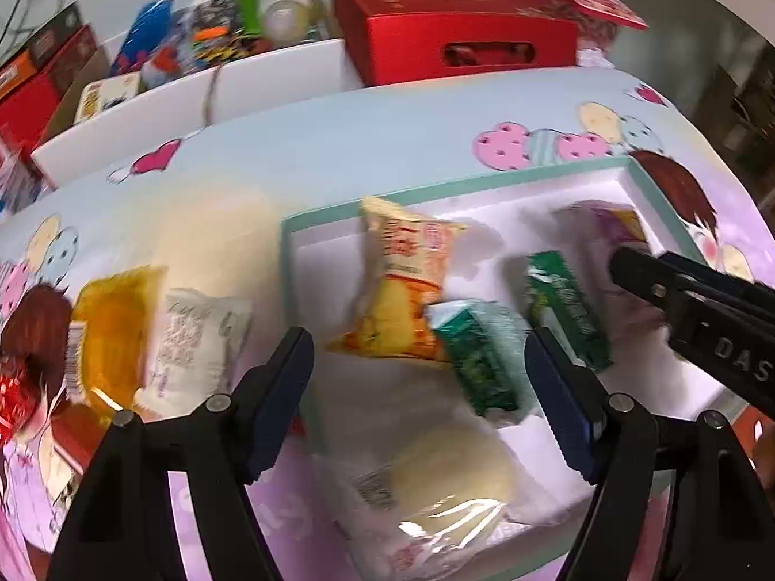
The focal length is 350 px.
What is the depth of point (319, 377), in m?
0.181
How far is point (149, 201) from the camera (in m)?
0.233
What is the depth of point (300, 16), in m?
0.357
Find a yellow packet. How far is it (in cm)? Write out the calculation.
Location: (416, 243)
Opposite edges: (387, 357), (419, 215)
Apparent size = sqrt((419 - 387)**2 + (357 - 215)**2) = 146 px
True size ~ 7.9 cm
Distance from the camera = focal length * true size / apparent size = 350 * 7.9 / 146 = 18.9 cm
